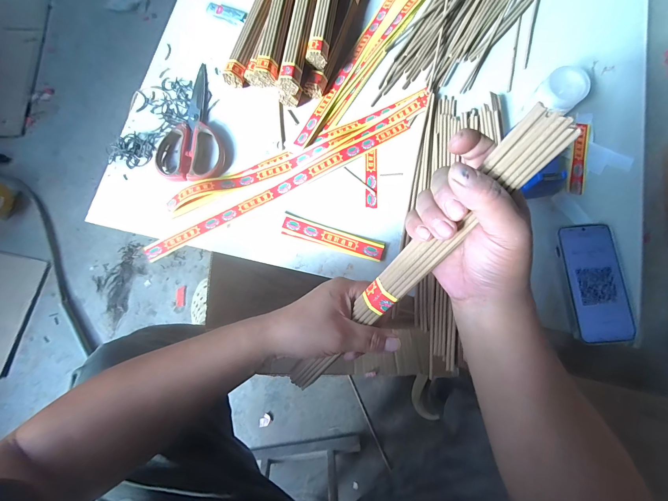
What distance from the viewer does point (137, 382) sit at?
0.257m

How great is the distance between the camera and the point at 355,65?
45.5 cm

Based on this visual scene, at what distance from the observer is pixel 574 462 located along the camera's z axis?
222mm

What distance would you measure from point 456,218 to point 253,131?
358mm

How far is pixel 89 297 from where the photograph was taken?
0.807 metres

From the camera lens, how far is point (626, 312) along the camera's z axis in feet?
1.217

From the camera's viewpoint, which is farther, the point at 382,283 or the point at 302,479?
the point at 302,479

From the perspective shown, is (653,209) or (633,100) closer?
(633,100)

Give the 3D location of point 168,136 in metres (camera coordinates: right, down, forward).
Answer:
(-0.256, -0.176, 0.439)

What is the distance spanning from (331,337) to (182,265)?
0.728m

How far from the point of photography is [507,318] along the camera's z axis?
226mm

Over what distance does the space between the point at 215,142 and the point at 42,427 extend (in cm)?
37.6

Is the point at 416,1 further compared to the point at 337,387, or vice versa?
the point at 337,387

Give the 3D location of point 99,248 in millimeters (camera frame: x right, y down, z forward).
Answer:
(-696, -5, 843)

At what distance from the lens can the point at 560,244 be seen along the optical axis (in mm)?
389

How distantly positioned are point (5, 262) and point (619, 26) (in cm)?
149.5

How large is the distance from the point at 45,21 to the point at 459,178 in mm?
1606

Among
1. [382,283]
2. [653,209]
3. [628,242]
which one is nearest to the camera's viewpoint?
[382,283]

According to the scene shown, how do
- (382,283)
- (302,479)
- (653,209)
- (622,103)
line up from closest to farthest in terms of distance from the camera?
(382,283) → (622,103) → (302,479) → (653,209)

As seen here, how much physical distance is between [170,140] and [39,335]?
78.6 cm

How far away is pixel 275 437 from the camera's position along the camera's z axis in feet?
2.441

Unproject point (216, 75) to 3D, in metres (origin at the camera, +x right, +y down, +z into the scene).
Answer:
(-0.192, -0.285, 0.461)

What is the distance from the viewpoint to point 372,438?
0.743 meters
